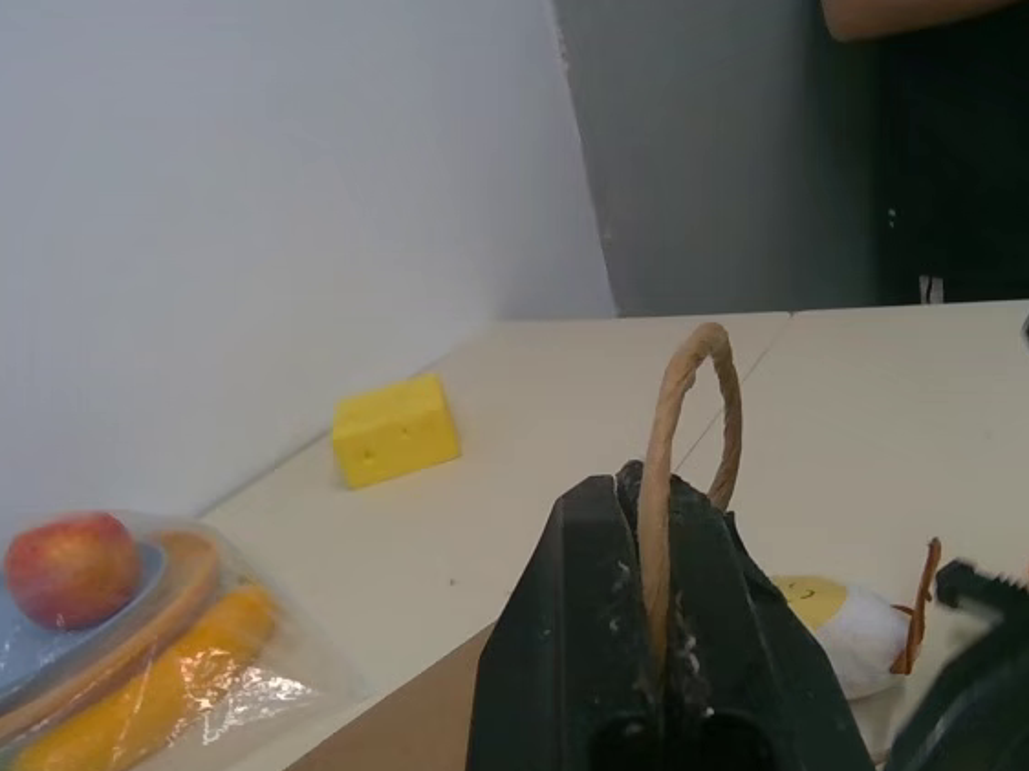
**Viewing this photo on a small screen that starts at the top and scrolls down, which of the yellow block at pixel 390,431 or the white egg plush toy comes into view last?
[A] the white egg plush toy
[B] the yellow block**
[A] the white egg plush toy

**If a visual-servo error is the white egg plush toy's pixel position minus the yellow block at pixel 390,431's, does the x part of that error point left or right?
[A] left
[B] right**
[B] right

**If a flash went off at the camera, which object would its light reach last, the white egg plush toy or the yellow block at pixel 390,431?
[A] the yellow block
[B] the white egg plush toy**
[A] the yellow block

**If the robot was trying to centre the white egg plush toy, did its aim overshoot to the right?
[A] no
[B] yes**
[A] no

**Would the white egg plush toy need a longer hook than the yellow block at pixel 390,431 to pull it in to the camera?
[A] yes
[B] no**
[B] no

**Which of the white egg plush toy or the yellow block at pixel 390,431 leaves more empty space between itself and the top of the image?
[A] the white egg plush toy
[B] the yellow block**
[A] the white egg plush toy

